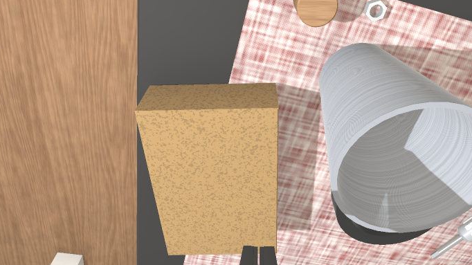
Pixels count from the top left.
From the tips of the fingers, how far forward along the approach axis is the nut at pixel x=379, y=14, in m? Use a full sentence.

The approach-axis offset between the TCP and the nut at pixel x=379, y=14 is 0.154 m.

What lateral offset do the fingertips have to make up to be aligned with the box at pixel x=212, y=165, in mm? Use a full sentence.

The off-center distance of the box at pixel x=212, y=165 from the gripper centerline is 36 mm left.

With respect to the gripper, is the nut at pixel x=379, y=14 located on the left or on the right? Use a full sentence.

To bring the tool in line with the nut at pixel x=379, y=14, nudge it right.

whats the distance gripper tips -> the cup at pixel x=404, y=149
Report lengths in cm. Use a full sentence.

The distance separating the cup at pixel x=404, y=149 from the fingertips is 14.1 cm.

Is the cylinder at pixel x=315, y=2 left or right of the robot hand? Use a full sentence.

Relative to the end effector, the cylinder at pixel x=315, y=2 falls on the right.

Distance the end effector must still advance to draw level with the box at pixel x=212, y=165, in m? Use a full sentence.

Counting only the direction the gripper points, the box at pixel x=212, y=165 is ahead of the jaw tips by 0.116 m.

